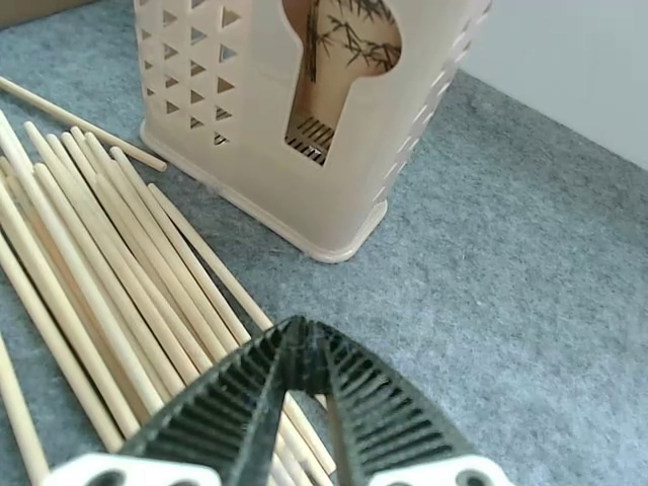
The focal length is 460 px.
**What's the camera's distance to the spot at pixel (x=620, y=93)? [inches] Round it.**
15 inches

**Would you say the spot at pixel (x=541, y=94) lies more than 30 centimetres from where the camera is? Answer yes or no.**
yes

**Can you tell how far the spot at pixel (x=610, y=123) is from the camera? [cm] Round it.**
40 centimetres

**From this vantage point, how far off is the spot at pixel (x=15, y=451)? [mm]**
154 millimetres

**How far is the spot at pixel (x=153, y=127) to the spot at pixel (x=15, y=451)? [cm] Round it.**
16 centimetres

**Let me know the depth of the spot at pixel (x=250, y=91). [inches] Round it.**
8 inches

